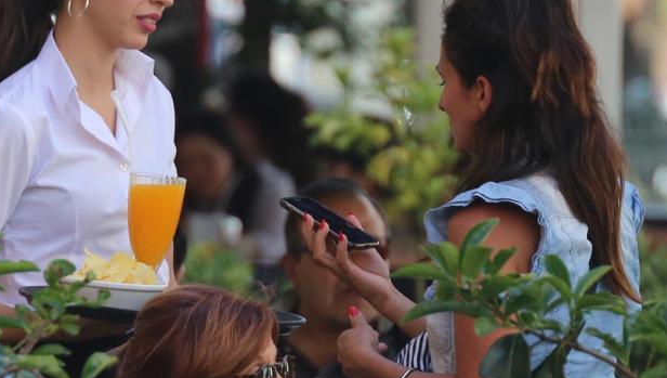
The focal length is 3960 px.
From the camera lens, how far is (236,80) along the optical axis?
56.7 feet

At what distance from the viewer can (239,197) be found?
16137 millimetres

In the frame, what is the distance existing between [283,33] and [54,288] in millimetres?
13454

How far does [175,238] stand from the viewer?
890 cm

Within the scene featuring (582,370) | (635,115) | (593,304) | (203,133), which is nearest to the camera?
(593,304)

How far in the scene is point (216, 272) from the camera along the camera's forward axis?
12.1 metres

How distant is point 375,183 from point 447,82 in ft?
21.2

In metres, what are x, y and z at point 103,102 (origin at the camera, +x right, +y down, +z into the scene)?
(-0.44, -0.17, 7.61)

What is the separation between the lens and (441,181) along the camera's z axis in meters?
12.3

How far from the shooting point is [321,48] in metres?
18.5

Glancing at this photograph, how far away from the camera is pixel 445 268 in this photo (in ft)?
17.2

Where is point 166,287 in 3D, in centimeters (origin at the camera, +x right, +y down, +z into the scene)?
(-28, 16, 658)

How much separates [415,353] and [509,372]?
1572 millimetres

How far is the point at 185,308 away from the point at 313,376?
2.81 meters

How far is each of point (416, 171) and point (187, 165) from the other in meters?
4.38

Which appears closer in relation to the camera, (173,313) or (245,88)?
(173,313)

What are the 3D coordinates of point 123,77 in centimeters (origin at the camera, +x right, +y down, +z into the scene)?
(-42, -22, 785)

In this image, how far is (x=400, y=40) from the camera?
12597 millimetres

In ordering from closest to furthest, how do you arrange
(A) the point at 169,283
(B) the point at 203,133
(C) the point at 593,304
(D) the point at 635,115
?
(C) the point at 593,304
(A) the point at 169,283
(B) the point at 203,133
(D) the point at 635,115

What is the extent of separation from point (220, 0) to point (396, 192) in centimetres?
815

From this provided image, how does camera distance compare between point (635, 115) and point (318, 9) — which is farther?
point (635, 115)

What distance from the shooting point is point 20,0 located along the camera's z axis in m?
7.83

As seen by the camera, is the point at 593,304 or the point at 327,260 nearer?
the point at 593,304
